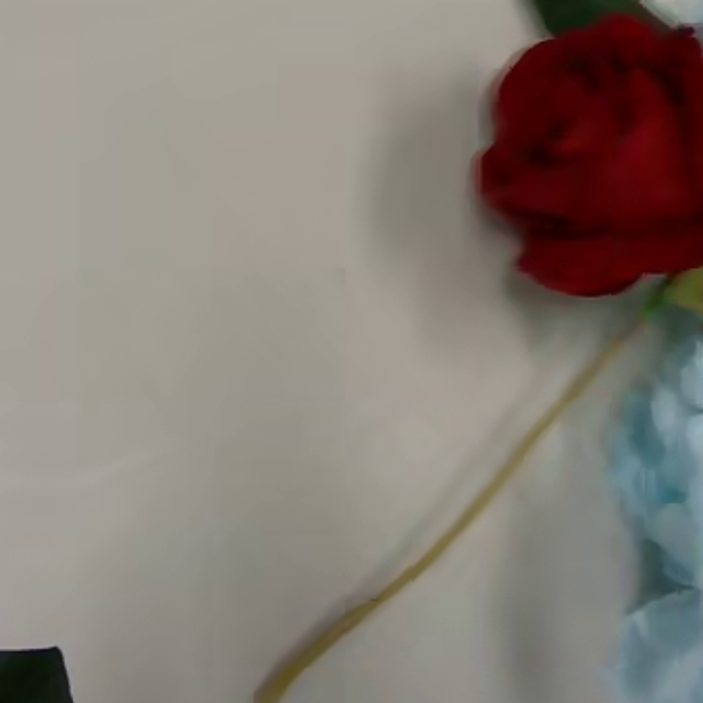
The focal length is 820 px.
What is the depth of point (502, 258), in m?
0.26
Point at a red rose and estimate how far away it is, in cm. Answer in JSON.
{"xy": [606, 154], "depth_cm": 21.4}
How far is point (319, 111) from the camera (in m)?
0.23
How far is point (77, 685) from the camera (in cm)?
17.5
